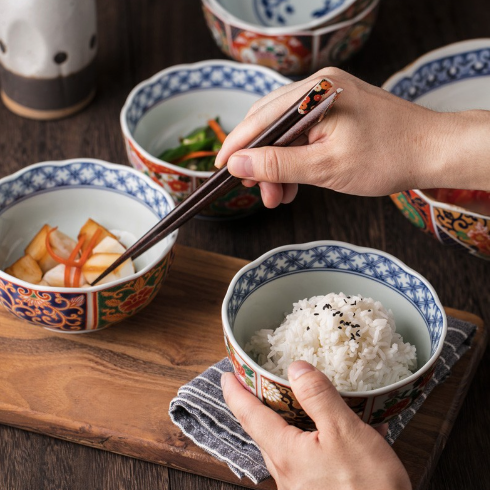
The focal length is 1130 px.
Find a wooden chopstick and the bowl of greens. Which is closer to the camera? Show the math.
Wooden chopstick: pixel (226, 180), depth ≈ 65.6 cm
Bowl of greens: pixel (193, 125), depth ≈ 87.8 cm
Compare the depths: 65.6 < 87.8
Answer: wooden chopstick
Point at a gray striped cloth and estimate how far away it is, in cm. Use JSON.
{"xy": [231, 436], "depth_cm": 64.7}
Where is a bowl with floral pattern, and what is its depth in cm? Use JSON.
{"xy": [324, 278], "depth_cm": 68.3}
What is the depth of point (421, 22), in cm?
102.8
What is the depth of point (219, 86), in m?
0.88
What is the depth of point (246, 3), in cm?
97.2
